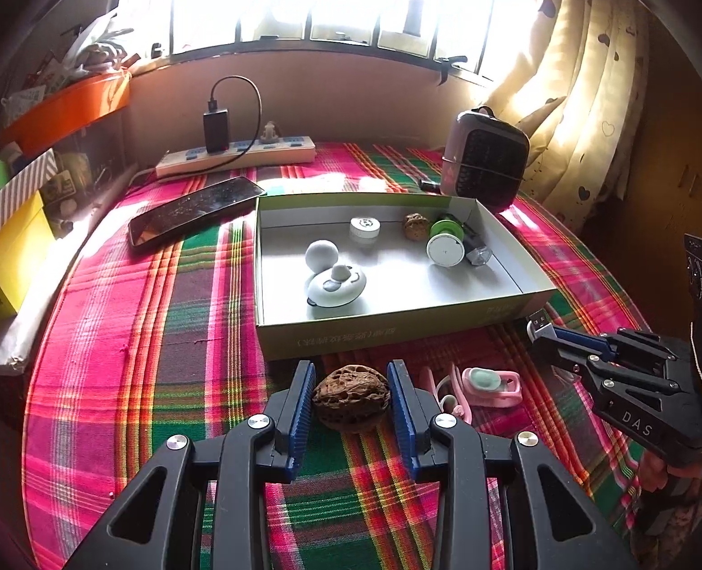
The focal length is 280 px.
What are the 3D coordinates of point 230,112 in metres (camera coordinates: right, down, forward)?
(-0.238, -0.347, 0.436)

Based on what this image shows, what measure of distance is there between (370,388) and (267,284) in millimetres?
133

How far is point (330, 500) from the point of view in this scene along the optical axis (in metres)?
0.108

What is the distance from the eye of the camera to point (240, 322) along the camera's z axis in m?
0.179

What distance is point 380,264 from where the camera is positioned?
0.236 metres

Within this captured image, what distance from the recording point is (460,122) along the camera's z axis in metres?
0.281

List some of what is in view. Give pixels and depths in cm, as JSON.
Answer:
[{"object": "small heater", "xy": [486, 164], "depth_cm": 29.9}, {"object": "white cap", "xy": [364, 227], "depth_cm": 24.0}, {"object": "dark phone", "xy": [192, 209], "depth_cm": 25.7}, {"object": "green-and-white spool", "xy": [445, 243], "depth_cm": 22.9}, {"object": "white ball-and-dish gadget", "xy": [335, 284], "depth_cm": 18.1}, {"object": "green-sided box", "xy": [396, 333], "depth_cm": 16.8}]

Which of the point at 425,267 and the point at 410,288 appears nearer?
the point at 410,288

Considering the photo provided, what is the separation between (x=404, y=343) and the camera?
7.17 inches

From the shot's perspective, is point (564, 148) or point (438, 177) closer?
point (438, 177)

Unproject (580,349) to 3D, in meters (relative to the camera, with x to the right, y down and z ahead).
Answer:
(0.146, 0.039, 0.127)

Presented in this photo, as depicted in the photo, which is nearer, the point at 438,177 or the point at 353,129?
the point at 438,177

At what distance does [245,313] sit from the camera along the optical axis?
185 mm

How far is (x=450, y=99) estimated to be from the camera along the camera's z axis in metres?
0.519

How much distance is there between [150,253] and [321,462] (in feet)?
0.778

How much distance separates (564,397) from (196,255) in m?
0.336

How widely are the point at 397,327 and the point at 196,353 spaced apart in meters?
0.130

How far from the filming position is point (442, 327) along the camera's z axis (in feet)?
0.584
